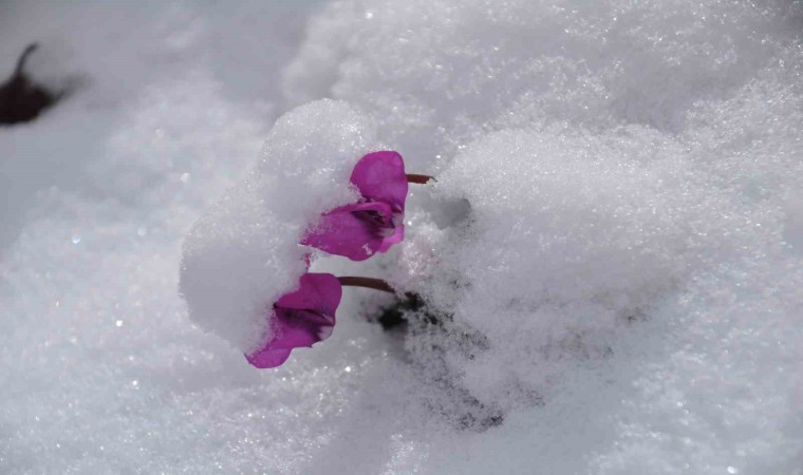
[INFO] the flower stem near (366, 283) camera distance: 19.1 cm.
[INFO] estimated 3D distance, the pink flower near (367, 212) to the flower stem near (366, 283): 1.8 cm.
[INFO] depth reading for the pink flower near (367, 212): 17.8 cm.
